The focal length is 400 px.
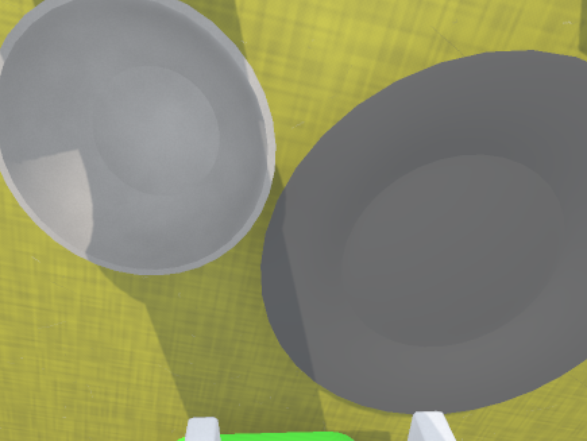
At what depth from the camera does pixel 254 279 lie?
0.22 m

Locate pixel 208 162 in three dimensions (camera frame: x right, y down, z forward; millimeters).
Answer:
(-40, -26, 187)

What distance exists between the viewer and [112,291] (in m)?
0.21

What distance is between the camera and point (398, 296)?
8.76 inches

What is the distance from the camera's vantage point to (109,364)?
0.768ft

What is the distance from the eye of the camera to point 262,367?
0.794ft

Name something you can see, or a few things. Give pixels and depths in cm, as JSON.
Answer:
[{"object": "plate", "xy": [471, 232], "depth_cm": 21.0}, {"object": "bowl", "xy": [131, 128], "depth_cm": 17.9}]

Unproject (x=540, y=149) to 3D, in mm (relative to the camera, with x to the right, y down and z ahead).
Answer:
(110, -31, 193)

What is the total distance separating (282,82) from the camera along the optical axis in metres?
0.18

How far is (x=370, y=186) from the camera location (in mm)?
194

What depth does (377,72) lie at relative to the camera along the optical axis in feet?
0.60
